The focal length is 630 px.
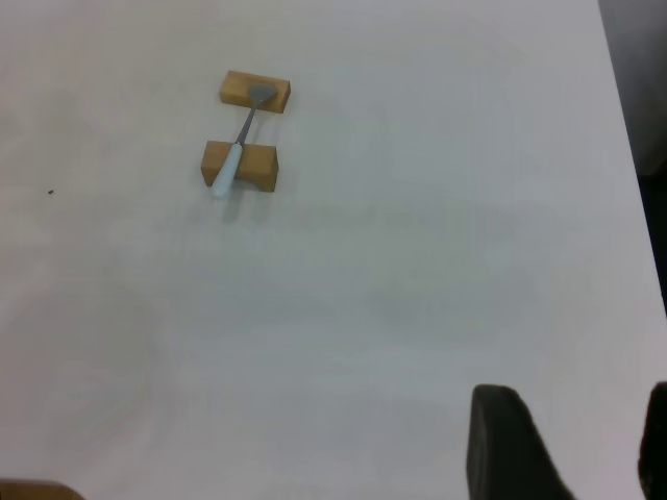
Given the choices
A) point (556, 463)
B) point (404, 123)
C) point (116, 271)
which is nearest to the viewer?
point (556, 463)

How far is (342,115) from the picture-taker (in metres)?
0.613

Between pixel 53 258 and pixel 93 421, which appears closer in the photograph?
pixel 93 421

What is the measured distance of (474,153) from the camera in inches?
23.30

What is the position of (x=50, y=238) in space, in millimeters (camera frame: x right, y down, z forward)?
(-235, -15, 541)

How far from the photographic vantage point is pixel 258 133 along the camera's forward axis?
23.61 inches

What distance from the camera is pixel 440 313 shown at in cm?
51.2

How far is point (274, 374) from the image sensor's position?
0.485 metres

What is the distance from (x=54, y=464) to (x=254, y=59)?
41.5cm

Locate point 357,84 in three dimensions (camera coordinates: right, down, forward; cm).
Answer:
(3.0, -17.0, 63.2)

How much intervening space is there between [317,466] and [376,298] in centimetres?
14.0

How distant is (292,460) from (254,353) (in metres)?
0.086

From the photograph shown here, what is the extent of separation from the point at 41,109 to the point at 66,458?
0.335 meters

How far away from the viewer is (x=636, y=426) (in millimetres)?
470

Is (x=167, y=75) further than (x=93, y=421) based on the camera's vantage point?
Yes

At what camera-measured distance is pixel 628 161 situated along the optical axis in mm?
590

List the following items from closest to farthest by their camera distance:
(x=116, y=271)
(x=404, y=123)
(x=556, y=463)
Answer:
(x=556, y=463), (x=116, y=271), (x=404, y=123)

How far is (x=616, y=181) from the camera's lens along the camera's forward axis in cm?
57.9

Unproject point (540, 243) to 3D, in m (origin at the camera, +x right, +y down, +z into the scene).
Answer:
(0.182, -0.010, 0.546)

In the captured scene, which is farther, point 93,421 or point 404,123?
point 404,123

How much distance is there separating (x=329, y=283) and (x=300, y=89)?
217mm

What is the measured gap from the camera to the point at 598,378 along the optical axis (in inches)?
19.20

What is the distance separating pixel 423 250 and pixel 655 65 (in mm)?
707
